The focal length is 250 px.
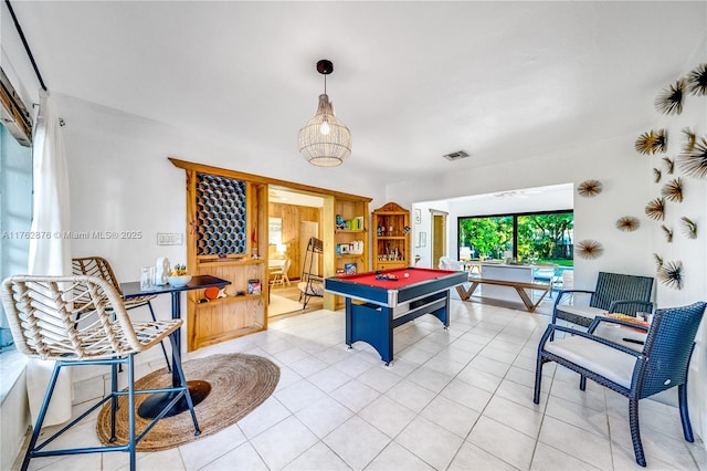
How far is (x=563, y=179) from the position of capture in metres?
3.92

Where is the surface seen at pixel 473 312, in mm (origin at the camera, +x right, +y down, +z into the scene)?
(2256, 1445, 4754)

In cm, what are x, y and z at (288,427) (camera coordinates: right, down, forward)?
(-48, 143, 188)

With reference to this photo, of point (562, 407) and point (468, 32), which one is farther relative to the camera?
point (562, 407)

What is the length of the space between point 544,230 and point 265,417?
312 inches

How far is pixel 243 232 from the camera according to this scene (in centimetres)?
372

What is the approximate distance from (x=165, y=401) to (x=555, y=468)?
2914 mm

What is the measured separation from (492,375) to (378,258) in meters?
3.38

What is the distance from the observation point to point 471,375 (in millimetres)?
2564

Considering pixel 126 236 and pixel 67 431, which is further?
pixel 126 236

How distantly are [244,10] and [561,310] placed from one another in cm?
444

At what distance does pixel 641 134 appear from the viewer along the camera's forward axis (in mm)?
3279

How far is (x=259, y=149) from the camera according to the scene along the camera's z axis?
3.84 m

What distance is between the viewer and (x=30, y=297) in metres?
1.23

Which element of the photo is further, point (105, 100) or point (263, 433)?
point (105, 100)

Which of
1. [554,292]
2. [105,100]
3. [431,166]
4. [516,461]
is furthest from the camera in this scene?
[554,292]

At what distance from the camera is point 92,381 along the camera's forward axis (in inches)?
98.4

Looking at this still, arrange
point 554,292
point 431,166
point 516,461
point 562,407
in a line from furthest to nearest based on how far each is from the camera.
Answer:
point 554,292 → point 431,166 → point 562,407 → point 516,461

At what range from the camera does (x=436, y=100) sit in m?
2.51

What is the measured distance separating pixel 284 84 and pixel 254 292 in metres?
2.85

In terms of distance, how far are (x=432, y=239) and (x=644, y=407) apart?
5901mm

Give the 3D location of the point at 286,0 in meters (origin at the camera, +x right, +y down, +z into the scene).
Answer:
(-0.38, -1.35, 1.45)

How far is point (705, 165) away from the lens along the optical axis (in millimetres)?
1729
